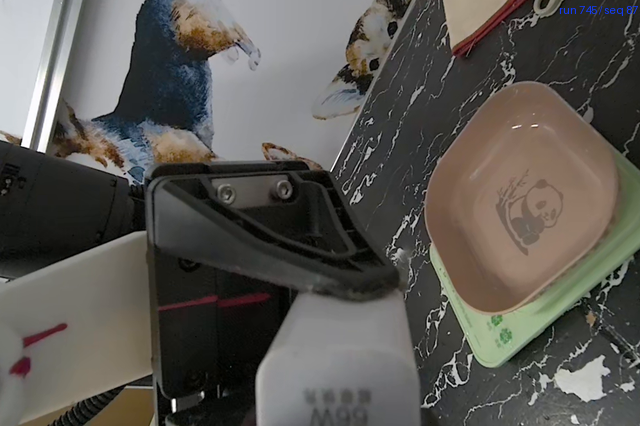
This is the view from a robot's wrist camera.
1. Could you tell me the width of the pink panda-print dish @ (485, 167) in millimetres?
144
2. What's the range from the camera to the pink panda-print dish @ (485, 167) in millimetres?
366
